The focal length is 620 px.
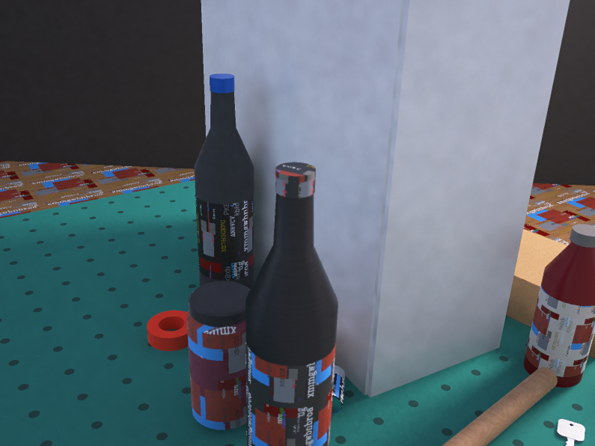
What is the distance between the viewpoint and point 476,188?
0.631 metres

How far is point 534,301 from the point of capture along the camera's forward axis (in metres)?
0.793

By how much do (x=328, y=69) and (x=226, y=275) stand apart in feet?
1.056

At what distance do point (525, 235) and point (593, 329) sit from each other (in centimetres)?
26.0

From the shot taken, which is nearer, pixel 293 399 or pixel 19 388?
pixel 293 399

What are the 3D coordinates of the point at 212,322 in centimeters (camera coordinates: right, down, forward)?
(-7.9, 9.1, 56.8)

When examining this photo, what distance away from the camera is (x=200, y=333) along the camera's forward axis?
575 millimetres

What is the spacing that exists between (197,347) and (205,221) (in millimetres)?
238

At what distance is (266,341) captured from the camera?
0.483m

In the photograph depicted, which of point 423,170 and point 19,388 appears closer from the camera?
point 423,170

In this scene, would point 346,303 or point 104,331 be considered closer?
point 346,303

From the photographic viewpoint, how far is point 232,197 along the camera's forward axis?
770 mm

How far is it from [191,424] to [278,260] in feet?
0.843

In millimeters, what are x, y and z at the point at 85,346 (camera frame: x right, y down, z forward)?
(-256, 150, 745)

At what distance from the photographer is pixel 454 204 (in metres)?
0.625

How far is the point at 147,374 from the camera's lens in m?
0.702

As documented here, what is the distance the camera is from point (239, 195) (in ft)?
2.537
